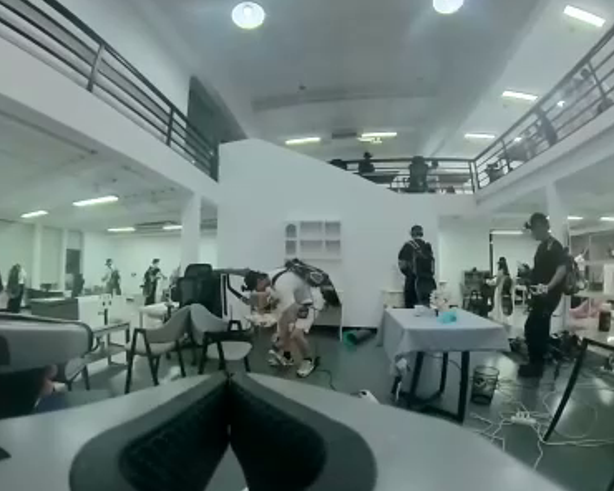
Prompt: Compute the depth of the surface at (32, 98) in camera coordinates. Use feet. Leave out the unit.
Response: 3.5

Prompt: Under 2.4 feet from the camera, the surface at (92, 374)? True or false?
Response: false

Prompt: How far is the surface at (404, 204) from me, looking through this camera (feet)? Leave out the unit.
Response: 15.6

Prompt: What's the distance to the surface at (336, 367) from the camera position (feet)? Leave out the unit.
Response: 9.5

